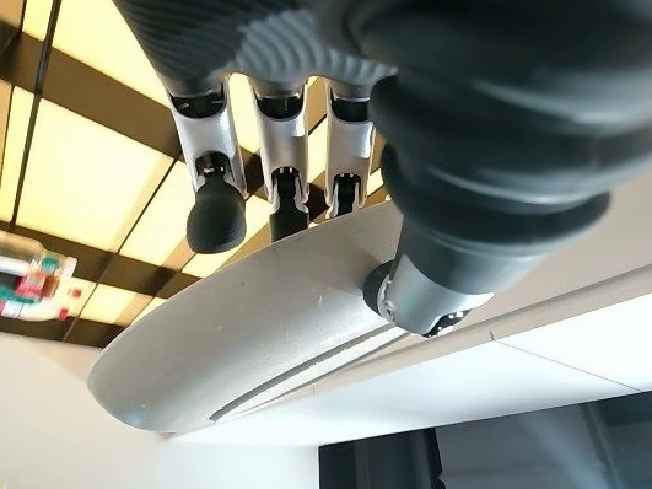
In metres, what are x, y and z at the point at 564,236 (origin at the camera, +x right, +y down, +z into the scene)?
(0.039, -0.001, 0.065)

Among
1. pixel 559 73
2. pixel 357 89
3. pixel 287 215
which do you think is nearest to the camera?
pixel 559 73

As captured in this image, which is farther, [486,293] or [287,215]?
[287,215]

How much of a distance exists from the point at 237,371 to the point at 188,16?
10.5cm

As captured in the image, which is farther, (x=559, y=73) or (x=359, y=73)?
(x=359, y=73)

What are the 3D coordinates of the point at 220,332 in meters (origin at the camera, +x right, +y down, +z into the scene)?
(-0.035, 0.030, 0.128)

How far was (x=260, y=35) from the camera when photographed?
83mm

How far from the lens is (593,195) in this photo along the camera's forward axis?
0.202 feet

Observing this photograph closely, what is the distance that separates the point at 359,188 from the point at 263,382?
0.289 feet

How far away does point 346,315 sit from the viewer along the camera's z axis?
0.126 m

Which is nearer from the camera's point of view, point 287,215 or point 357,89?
point 357,89

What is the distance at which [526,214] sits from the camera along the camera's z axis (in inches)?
2.52

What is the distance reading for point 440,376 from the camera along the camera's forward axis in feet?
2.394

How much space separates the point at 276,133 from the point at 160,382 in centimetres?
10.2

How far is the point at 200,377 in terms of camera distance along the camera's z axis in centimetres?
13.4

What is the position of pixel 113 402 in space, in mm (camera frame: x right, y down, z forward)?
(-82, 61, 145)

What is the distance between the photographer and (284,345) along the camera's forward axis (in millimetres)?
129

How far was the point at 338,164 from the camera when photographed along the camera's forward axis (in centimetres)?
15.7

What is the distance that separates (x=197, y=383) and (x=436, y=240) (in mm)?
104

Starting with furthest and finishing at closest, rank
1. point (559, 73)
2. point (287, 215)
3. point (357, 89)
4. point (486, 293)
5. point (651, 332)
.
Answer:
1. point (651, 332)
2. point (287, 215)
3. point (357, 89)
4. point (486, 293)
5. point (559, 73)

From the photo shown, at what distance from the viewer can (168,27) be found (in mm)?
82

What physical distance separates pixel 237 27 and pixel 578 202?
0.071m

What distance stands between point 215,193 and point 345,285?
0.057m
